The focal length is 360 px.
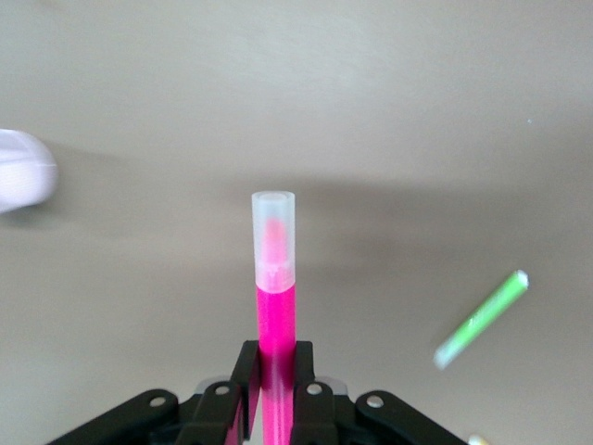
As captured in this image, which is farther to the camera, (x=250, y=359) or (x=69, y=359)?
(x=69, y=359)

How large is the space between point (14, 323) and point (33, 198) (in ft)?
0.600

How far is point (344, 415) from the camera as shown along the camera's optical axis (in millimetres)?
111

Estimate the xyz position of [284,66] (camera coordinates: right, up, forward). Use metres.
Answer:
(-0.013, 0.148, 0.329)

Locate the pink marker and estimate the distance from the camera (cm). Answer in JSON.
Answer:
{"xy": [275, 324], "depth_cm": 13.8}

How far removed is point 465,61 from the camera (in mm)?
316

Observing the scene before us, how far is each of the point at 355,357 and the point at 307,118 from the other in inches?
10.73

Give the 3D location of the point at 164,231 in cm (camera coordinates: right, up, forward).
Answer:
(-14.7, -0.5, 39.0)

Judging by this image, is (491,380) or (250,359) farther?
(491,380)

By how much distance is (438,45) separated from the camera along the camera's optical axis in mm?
314

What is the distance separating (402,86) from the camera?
1.071 feet

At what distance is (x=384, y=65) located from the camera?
0.322 meters

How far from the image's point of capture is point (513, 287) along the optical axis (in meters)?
0.365

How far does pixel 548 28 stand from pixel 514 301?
0.261 metres

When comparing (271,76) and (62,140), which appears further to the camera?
(62,140)

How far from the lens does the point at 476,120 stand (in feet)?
1.083

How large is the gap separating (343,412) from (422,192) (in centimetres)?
28.0

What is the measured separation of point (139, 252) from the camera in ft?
1.312
